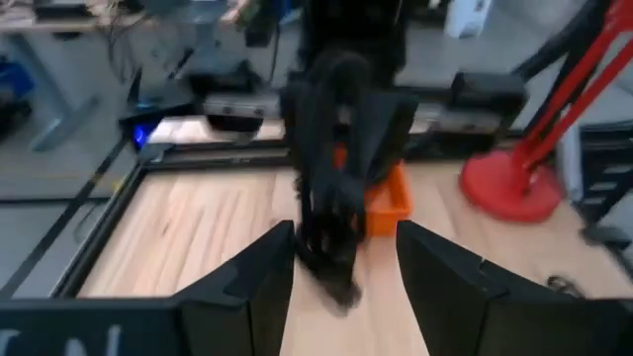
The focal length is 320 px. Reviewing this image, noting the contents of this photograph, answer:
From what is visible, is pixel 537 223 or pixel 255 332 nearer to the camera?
pixel 255 332

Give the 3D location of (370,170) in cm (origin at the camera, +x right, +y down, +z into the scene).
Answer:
(2.5, -0.5, 15.7)

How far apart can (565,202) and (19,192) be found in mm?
2561

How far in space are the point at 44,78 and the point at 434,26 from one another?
11.880ft

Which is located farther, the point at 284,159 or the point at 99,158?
the point at 99,158

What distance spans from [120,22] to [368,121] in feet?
6.18

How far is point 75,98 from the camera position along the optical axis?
269.0cm

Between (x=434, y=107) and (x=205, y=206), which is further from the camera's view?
(x=205, y=206)

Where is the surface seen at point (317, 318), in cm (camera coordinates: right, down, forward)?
(-0.1, 16.7, 38.7)

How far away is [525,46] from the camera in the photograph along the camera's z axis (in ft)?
10.30

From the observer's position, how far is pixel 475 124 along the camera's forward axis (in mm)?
180

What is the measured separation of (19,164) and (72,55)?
72.11 inches

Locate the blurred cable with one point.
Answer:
(331, 227)

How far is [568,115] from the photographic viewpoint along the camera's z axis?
38.2 cm

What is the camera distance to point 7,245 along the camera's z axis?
5.233 feet

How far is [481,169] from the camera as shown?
0.53 meters

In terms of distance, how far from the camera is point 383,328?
37.4cm

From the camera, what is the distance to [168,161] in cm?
59.7
